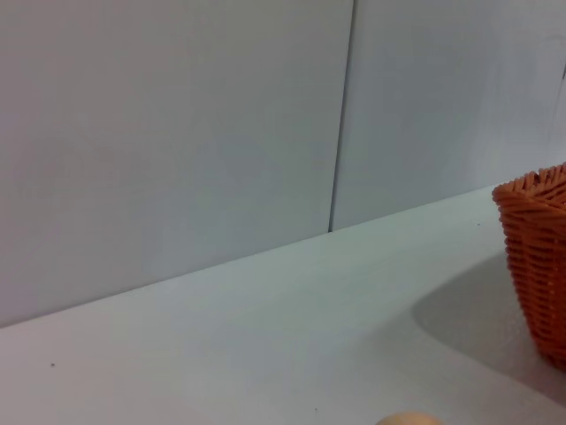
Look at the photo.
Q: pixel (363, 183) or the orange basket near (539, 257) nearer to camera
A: the orange basket near (539, 257)
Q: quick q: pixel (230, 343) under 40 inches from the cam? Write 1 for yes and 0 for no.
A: 1
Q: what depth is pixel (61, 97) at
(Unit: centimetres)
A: roughly 39.7 centimetres
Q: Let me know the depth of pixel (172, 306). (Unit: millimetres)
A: roughly 473 millimetres
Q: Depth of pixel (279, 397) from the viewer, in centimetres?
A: roughly 37.4 centimetres
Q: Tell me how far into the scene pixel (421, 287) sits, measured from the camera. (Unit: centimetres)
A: roughly 53.5 centimetres
